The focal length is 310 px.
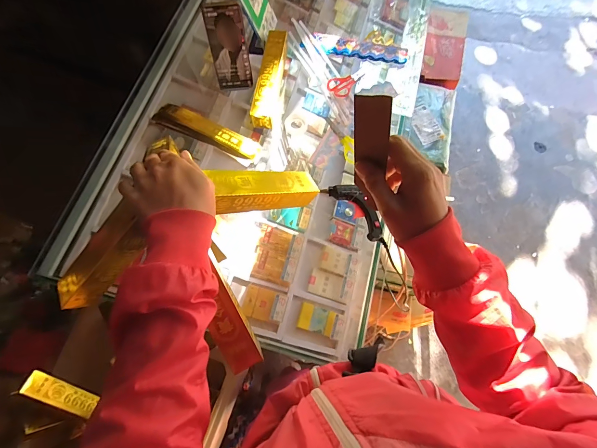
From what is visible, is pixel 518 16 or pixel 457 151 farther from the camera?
pixel 518 16

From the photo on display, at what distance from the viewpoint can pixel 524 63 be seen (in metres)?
1.65

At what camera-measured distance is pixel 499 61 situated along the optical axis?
5.460ft

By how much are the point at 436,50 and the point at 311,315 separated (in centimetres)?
91.9

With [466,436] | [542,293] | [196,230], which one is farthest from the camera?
[542,293]

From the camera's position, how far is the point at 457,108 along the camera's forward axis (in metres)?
1.62

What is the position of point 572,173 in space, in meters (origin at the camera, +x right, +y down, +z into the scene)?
(1.225, -0.227, 1.392)

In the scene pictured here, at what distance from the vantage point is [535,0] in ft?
6.11

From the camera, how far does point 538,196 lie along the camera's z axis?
1.38m

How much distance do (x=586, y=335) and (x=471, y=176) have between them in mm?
769

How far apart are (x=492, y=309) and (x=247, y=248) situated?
0.50 meters

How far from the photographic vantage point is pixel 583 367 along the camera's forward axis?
1.20 m

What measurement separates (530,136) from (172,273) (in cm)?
176.3

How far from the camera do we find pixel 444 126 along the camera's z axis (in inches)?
34.96

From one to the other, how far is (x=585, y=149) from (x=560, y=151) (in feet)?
0.36

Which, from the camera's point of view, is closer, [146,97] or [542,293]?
[146,97]

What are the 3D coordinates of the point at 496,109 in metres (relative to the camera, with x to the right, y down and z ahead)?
(0.977, -0.564, 1.538)

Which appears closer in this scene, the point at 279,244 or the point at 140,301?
the point at 140,301

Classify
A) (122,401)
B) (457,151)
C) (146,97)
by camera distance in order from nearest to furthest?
(122,401), (146,97), (457,151)

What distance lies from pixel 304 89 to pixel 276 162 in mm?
220

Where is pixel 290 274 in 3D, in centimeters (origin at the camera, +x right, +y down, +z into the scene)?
(-1.9, 11.2, 69.5)

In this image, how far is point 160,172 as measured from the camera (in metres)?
0.34

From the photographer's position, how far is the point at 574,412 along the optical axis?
0.27 metres
